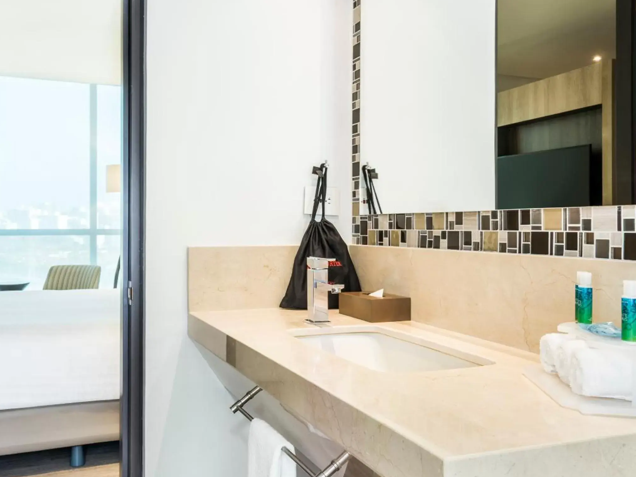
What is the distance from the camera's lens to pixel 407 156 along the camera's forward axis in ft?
5.39

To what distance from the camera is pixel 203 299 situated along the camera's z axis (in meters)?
1.61

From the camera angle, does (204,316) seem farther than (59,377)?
No

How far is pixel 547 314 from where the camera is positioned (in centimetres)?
113

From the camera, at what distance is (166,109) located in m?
1.59

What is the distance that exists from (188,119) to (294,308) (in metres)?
0.66

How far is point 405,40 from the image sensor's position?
1668 millimetres

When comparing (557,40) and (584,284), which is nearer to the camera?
(584,284)

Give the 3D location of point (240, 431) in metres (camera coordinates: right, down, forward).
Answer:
(-0.24, 0.60, 1.66)

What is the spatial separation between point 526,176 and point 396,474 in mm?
819

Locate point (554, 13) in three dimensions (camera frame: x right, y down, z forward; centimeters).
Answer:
(50, -48, 120)

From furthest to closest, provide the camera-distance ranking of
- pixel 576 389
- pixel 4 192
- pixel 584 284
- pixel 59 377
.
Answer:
pixel 59 377 → pixel 4 192 → pixel 584 284 → pixel 576 389

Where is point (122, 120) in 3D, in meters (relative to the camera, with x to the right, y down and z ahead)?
(-0.58, -0.35, 1.57)

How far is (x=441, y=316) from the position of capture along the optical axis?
1.44 metres

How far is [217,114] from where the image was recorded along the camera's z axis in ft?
5.43

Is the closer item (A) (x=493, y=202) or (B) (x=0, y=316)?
(A) (x=493, y=202)

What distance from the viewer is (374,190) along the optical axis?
176cm

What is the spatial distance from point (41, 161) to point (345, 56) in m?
1.05

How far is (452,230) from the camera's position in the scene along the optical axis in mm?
1451

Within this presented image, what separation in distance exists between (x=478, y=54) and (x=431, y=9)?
26 centimetres

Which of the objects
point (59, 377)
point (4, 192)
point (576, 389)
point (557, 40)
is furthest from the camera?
point (59, 377)

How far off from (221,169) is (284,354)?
783 millimetres

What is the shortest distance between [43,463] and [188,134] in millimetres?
1406
